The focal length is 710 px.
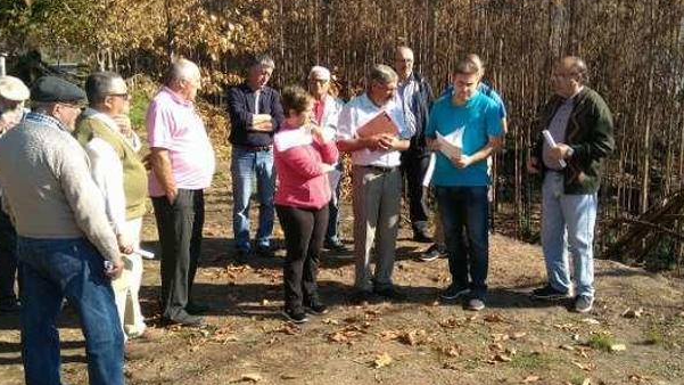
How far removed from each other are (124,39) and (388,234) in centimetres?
1328

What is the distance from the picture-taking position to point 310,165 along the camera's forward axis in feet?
16.1

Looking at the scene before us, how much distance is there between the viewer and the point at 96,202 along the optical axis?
11.6ft

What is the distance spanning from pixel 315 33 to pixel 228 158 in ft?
14.4

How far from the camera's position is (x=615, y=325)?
531cm

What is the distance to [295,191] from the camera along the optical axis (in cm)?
492

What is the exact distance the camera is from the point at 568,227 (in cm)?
529

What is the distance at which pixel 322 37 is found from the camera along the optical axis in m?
16.4

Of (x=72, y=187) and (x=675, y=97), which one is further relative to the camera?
(x=675, y=97)

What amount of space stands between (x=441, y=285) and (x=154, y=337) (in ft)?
8.07

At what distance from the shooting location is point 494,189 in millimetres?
10889

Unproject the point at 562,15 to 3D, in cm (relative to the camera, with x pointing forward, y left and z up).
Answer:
(1165, -368, 295)

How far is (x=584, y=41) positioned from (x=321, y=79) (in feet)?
25.8

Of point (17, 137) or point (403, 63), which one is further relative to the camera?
point (403, 63)

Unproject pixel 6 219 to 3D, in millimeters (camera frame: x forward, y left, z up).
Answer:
(5307, 2439, -193)

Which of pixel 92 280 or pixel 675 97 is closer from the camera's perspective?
pixel 92 280

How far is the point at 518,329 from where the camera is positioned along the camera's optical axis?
17.0 ft

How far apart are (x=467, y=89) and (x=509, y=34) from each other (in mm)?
6586

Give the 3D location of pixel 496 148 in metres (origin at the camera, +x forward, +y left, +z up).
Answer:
(5.36, -1.18, 0.33)

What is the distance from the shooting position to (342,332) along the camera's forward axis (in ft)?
16.7

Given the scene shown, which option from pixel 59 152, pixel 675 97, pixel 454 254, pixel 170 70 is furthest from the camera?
pixel 675 97

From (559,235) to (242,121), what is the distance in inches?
115

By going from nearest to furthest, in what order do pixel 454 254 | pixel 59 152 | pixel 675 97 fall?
1. pixel 59 152
2. pixel 454 254
3. pixel 675 97
